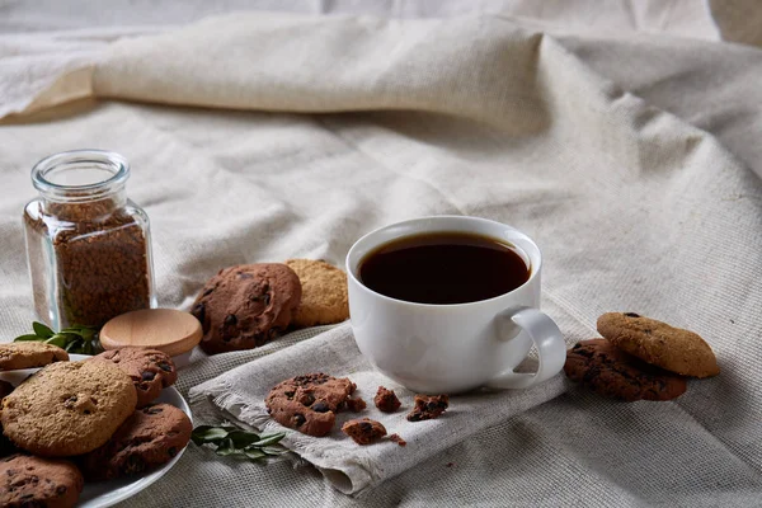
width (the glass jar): 7.0 centimetres
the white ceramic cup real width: 9.0 centimetres
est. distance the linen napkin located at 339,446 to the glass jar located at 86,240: 20.1 centimetres
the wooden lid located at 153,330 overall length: 5.5 centimetres
